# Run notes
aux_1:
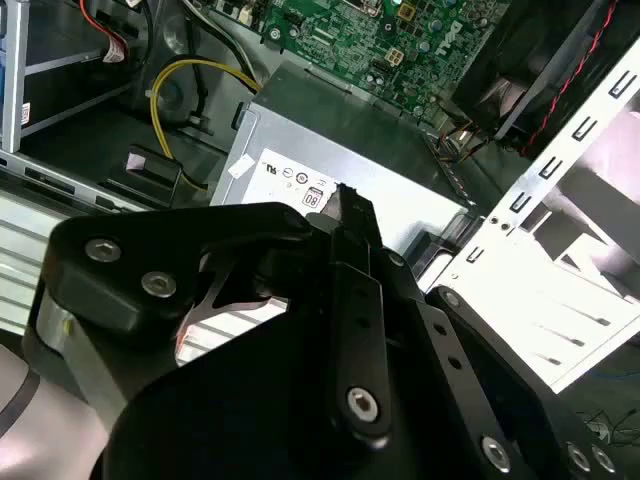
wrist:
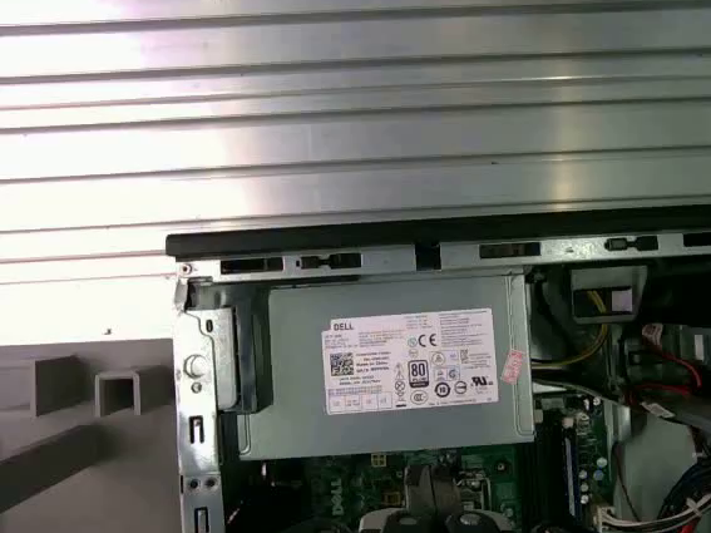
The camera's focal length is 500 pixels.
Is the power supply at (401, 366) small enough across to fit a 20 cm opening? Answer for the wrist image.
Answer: yes
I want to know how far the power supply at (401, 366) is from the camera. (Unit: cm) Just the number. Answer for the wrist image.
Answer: 22.4
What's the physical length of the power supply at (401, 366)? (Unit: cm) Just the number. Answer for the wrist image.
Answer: 11.5
